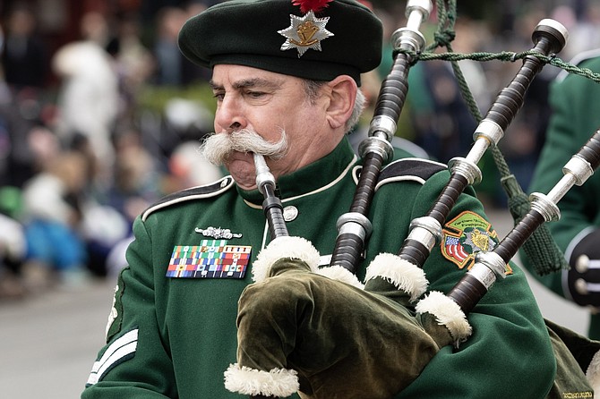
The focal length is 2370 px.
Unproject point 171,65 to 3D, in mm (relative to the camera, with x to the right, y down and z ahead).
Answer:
(-1692, -1763, 31250)

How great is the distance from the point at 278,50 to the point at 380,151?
0.39 meters

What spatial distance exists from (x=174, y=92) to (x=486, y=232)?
78.6 feet

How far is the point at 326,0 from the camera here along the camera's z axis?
20.8 feet

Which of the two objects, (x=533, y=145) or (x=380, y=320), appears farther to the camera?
(x=533, y=145)

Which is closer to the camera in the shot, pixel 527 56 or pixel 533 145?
pixel 527 56

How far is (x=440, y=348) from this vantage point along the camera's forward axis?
558cm

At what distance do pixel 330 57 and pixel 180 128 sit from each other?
22430 mm

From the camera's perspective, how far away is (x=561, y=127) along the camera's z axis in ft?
28.2

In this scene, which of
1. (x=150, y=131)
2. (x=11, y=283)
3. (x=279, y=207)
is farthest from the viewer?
(x=150, y=131)

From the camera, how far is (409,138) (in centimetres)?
2672

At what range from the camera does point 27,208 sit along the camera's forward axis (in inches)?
861

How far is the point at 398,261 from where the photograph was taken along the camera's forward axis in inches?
221

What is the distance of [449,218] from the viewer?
20.1ft

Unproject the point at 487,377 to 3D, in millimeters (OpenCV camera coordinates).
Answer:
(444, 422, 5613)

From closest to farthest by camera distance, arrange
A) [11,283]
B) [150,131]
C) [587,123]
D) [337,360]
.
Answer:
[337,360], [587,123], [11,283], [150,131]

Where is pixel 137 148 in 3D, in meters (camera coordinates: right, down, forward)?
(-1.79, -0.57, 26.19)

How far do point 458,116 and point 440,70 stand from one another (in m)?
1.07

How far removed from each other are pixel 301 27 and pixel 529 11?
4377 cm

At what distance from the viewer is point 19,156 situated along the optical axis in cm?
2320

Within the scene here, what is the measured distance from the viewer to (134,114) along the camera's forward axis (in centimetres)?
2895

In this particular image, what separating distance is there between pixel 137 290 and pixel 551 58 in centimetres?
141
